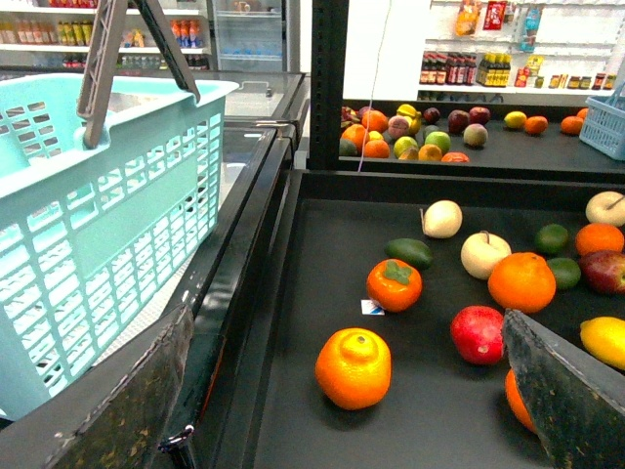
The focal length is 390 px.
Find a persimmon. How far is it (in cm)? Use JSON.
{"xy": [395, 283], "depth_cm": 59.7}
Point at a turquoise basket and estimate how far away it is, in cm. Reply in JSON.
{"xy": [99, 225], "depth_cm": 28.8}
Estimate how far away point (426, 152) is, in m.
1.166
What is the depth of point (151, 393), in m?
0.080
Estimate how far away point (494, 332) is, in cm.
51.3
